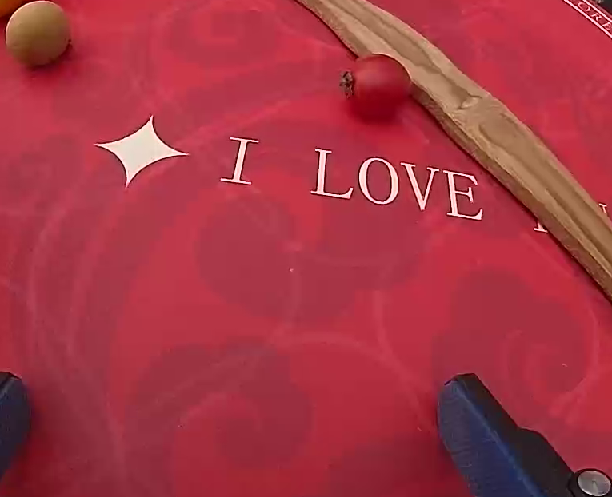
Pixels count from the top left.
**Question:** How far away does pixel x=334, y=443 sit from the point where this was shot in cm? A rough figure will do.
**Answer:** 11 cm.

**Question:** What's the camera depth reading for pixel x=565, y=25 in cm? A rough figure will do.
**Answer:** 23 cm.

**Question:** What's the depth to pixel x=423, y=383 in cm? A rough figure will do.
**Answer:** 12 cm.

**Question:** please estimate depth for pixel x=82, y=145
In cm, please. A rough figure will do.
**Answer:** 14 cm.

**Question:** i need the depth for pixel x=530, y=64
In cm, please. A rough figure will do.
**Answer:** 20 cm.

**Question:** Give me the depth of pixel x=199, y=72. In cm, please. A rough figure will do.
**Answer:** 17 cm.

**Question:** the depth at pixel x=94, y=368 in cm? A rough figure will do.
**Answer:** 11 cm.

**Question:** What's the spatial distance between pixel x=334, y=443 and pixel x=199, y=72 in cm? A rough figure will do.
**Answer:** 13 cm.

